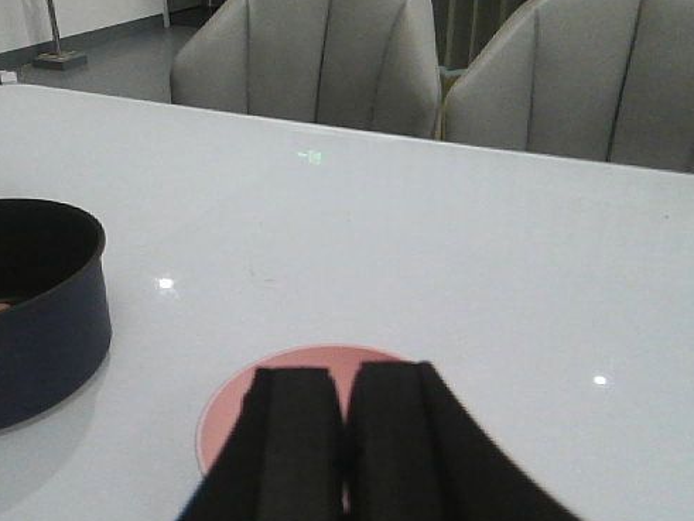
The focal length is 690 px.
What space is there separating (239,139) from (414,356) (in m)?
0.498

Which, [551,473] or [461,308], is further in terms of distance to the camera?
[461,308]

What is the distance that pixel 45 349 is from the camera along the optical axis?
41.9 cm

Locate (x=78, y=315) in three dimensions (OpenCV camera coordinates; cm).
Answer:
(-16.8, 3.4, 43.4)

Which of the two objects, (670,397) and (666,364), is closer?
(670,397)

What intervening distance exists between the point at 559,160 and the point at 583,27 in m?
0.339

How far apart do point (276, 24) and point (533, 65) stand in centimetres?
44.8

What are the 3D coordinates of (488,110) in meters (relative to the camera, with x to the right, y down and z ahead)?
(0.216, -0.229, 1.062)

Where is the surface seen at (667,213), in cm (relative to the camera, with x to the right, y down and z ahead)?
(32.1, -4.7, 71.0)

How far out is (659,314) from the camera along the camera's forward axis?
0.553 m

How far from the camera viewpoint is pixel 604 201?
0.736m

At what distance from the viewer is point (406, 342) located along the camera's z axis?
51.4 cm

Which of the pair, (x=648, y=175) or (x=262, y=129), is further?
(x=262, y=129)

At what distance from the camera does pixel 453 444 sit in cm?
9.0

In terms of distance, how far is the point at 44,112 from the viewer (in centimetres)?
98.8

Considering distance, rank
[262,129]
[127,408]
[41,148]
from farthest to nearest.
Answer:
[262,129], [41,148], [127,408]

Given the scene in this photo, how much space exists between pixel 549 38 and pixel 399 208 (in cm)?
51.9

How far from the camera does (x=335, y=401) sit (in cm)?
10.3

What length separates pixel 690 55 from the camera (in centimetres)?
99.8

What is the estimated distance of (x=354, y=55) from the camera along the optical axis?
117.9cm

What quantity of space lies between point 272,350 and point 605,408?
0.735ft

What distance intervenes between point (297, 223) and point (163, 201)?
0.153m

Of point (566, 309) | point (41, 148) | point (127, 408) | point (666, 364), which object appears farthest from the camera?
point (41, 148)
